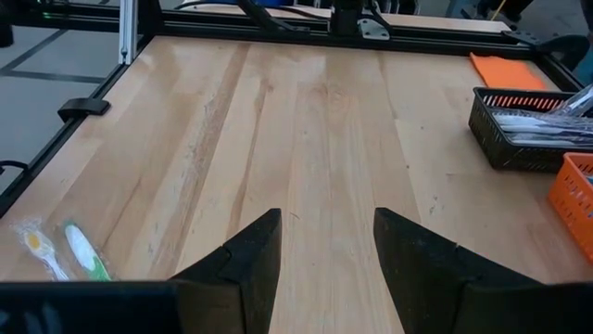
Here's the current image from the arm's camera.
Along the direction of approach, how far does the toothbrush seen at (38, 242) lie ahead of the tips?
135 millimeters
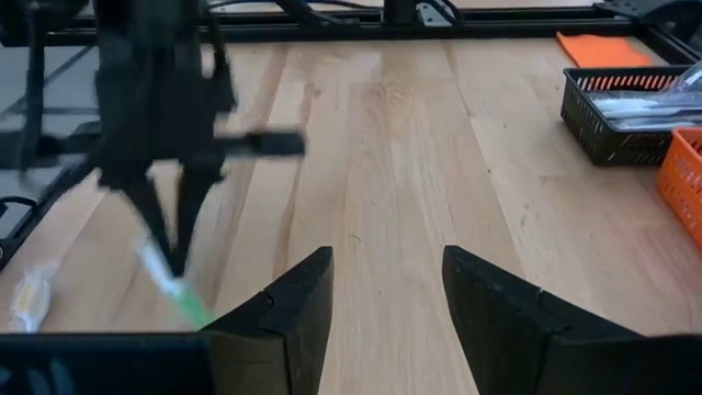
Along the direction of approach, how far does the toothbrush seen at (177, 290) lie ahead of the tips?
127 millimeters
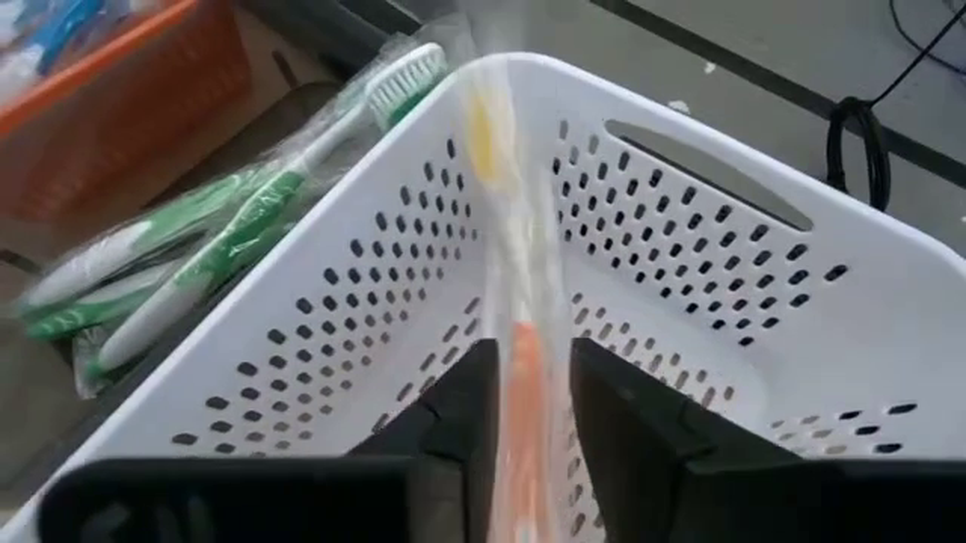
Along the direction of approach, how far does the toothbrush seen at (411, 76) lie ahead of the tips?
72 millimeters
